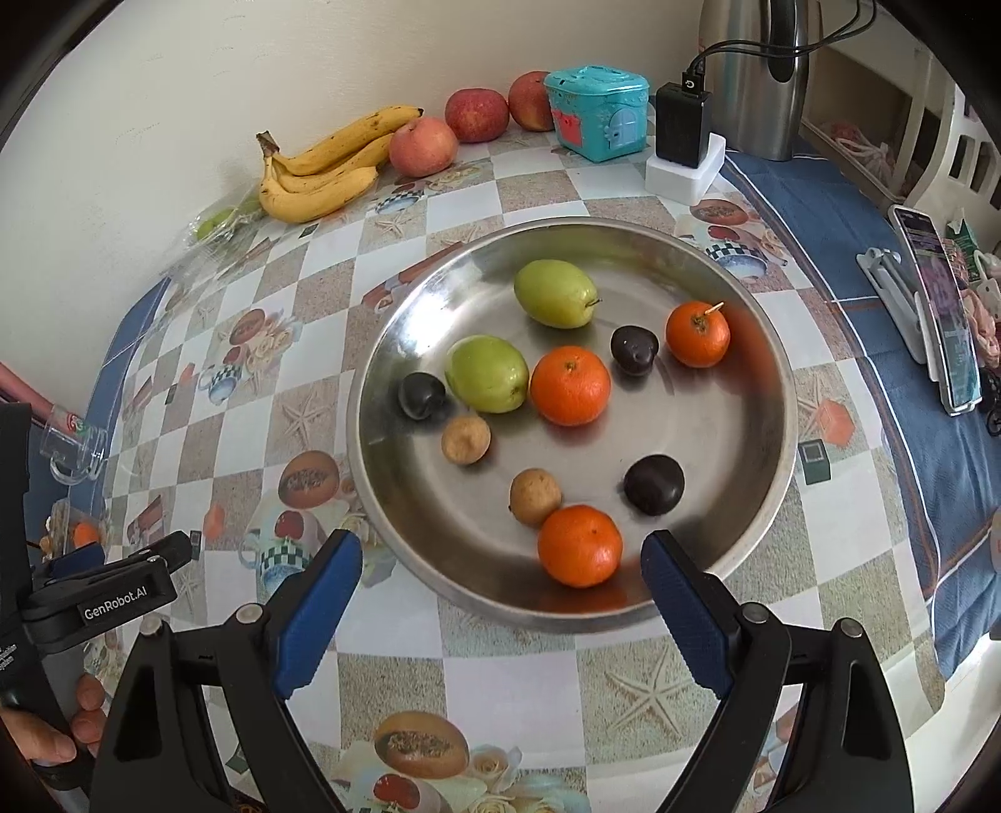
Input: Is the dark plum at pixel (x=422, y=396) small enough across to fit a 5 cm opening? (Y/N)
Output: Y.
Input: Okay, the orange at pixel (x=579, y=537) versus the round metal tray: which one's closer to the camera?
Output: the orange
